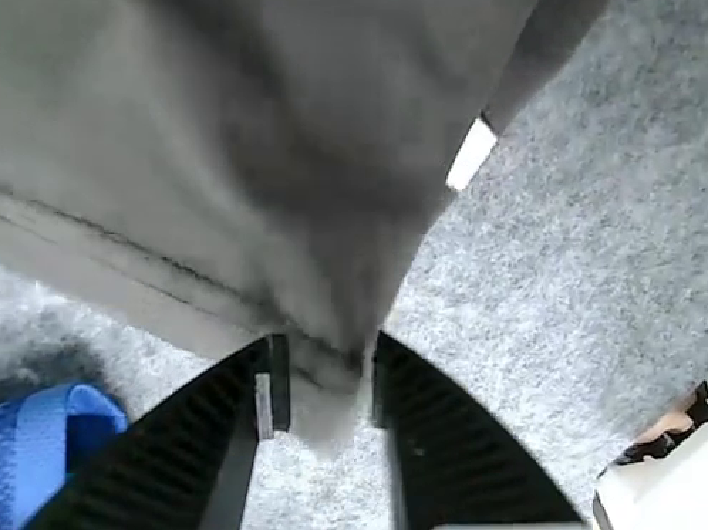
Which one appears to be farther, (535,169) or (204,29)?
(535,169)

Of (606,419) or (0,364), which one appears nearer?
(0,364)

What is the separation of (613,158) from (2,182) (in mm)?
147

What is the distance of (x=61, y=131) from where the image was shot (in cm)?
12.6

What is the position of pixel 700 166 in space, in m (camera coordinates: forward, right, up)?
(0.182, 0.094, 0.027)

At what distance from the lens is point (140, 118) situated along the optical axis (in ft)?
0.415

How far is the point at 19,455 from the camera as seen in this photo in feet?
0.453

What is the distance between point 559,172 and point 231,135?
3.44 inches

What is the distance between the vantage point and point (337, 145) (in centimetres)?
14.0

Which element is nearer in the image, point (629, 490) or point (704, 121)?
point (704, 121)

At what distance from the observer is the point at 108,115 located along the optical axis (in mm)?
126

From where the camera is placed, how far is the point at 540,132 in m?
0.163

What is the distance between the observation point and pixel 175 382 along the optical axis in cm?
17.3

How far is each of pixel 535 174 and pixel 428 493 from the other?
0.341 feet

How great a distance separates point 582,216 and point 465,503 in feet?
0.374

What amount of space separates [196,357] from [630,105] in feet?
0.420

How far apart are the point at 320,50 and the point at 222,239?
0.151ft

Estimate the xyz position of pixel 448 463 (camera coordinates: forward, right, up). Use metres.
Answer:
(0.094, 0.013, -0.028)

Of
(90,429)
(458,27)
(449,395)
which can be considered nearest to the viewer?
(449,395)

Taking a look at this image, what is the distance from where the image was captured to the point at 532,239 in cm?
17.9

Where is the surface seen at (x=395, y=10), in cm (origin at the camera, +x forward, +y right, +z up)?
(13.0, 0.8, 5.1)

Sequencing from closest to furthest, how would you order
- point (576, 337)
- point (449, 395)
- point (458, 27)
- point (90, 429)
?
point (449, 395) → point (458, 27) → point (90, 429) → point (576, 337)

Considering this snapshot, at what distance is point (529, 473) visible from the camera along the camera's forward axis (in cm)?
9.3
